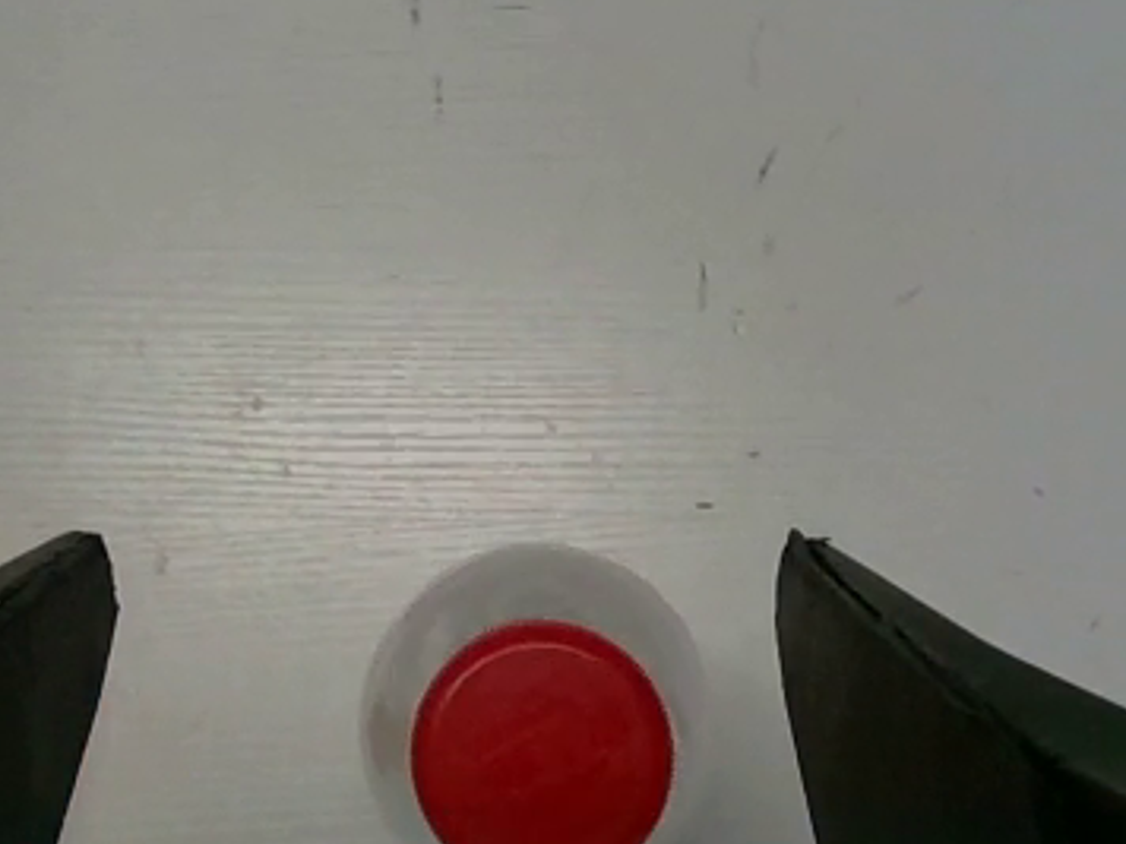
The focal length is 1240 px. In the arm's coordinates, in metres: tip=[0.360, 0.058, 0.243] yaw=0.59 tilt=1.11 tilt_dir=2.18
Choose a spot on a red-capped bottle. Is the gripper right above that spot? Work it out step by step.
Red-capped bottle: pixel (542, 753)
Where the gripper would land: (502, 654)
Error right in the picture ~ 0.012 m
Error up in the picture ~ -0.022 m
Picture right, in the arm's axes = (cos(yaw), sin(yaw)) = (cos(0.59), sin(0.59)) = (0.831, 0.556)
Picture up, in the arm's axes = (-sin(yaw), cos(yaw)) = (-0.556, 0.831)
Move = error right * picture right + error up * picture up = 0.012 * (0.831, 0.556) + (-0.022) * (-0.556, 0.831) = (0.022, -0.012) m
New position = tip + move = (0.360, 0.058) + (0.022, -0.012) = (0.382, 0.046) m
Length of the move = sqrt(0.022**2 + (-0.012)**2) = 0.025 m
Lined up (within 0.02 m)? 0.025 >= 0.02, so no
